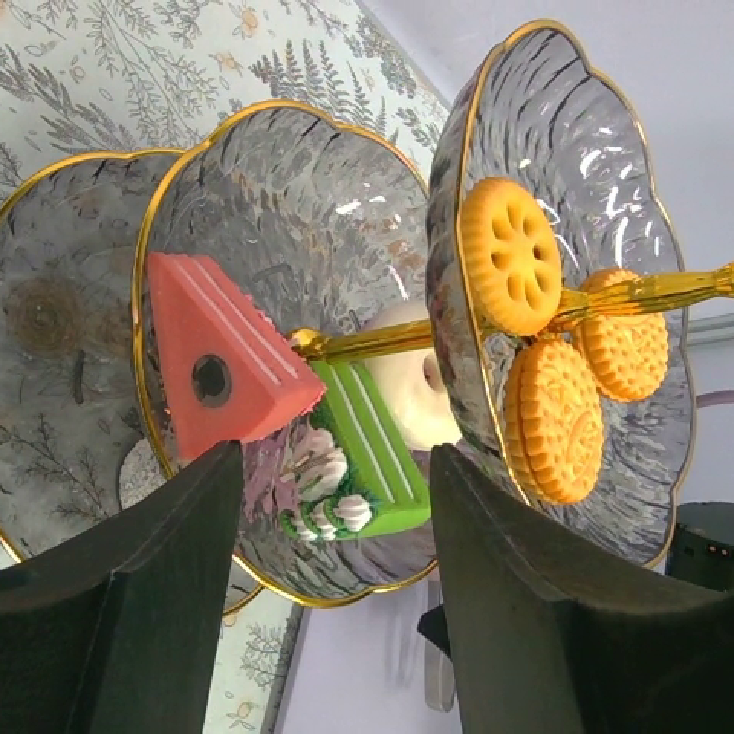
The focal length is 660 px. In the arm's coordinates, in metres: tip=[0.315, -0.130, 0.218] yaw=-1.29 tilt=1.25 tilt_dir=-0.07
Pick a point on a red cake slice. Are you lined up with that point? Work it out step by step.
Red cake slice: pixel (242, 386)
Going straight down, the gripper lands at: (2, 489)
Gap right in the image ≈ 0.018 m
Gap up in the image ≈ 0.028 m
Image right, in the arm's axes = (cos(yaw), sin(yaw)) = (cos(-1.29), sin(-1.29)) = (0.277, -0.961)
Image up, in the arm's axes = (-sin(yaw), cos(yaw)) = (0.961, 0.277)
Move = gap right * image right + gap up * image up = 0.018 * (0.277, -0.961) + 0.028 * (0.961, 0.277) = (0.032, -0.010) m
Goal = tip + move = (0.315, -0.130) + (0.032, -0.010) = (0.347, -0.140) m
Length of the move = sqrt(0.032^2 + (-0.010)^2) = 0.034 m
Lined up (within 0.02 m)? 0.034 >= 0.02, so no
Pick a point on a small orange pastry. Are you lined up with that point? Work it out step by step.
Small orange pastry: pixel (621, 343)
Going straight down, the gripper lands at: (2, 489)
Gap right in the image ≈ 0.112 m
Gap up in the image ≈ 0.045 m
Image right, in the arm's axes = (cos(yaw), sin(yaw)) = (cos(-1.29), sin(-1.29)) = (0.277, -0.961)
Image up, in the arm's axes = (-sin(yaw), cos(yaw)) = (0.961, 0.277)
Move = gap right * image right + gap up * image up = 0.112 * (0.277, -0.961) + 0.045 * (0.961, 0.277) = (0.074, -0.095) m
Goal = tip + move = (0.315, -0.130) + (0.074, -0.095) = (0.389, -0.225) m
Length of the move = sqrt(0.074^2 + (-0.095)^2) = 0.120 m
Lined up (within 0.02 m)? 0.120 >= 0.02, so no
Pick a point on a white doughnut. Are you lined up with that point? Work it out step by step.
White doughnut: pixel (404, 373)
Going straight down, the gripper lands at: (2, 489)
Gap right in the image ≈ 0.110 m
Gap up in the image ≈ 0.048 m
Image right, in the arm's axes = (cos(yaw), sin(yaw)) = (cos(-1.29), sin(-1.29)) = (0.277, -0.961)
Image up, in the arm's axes = (-sin(yaw), cos(yaw)) = (0.961, 0.277)
Move = gap right * image right + gap up * image up = 0.110 * (0.277, -0.961) + 0.048 * (0.961, 0.277) = (0.077, -0.092) m
Goal = tip + move = (0.315, -0.130) + (0.077, -0.092) = (0.392, -0.222) m
Length of the move = sqrt(0.077^2 + (-0.092)^2) = 0.120 m
Lined up (within 0.02 m)? 0.120 >= 0.02, so no
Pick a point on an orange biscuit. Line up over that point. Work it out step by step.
Orange biscuit: pixel (552, 401)
Going straight down, the gripper lands at: (2, 489)
Gap right in the image ≈ 0.063 m
Gap up in the image ≈ 0.018 m
Image right, in the arm's axes = (cos(yaw), sin(yaw)) = (cos(-1.29), sin(-1.29)) = (0.277, -0.961)
Image up, in the arm's axes = (-sin(yaw), cos(yaw)) = (0.961, 0.277)
Move = gap right * image right + gap up * image up = 0.063 * (0.277, -0.961) + 0.018 * (0.961, 0.277) = (0.035, -0.056) m
Goal = tip + move = (0.315, -0.130) + (0.035, -0.056) = (0.350, -0.186) m
Length of the move = sqrt(0.035^2 + (-0.056)^2) = 0.066 m
Lined up before the move (within 0.02 m)? 0.066 >= 0.02, so no
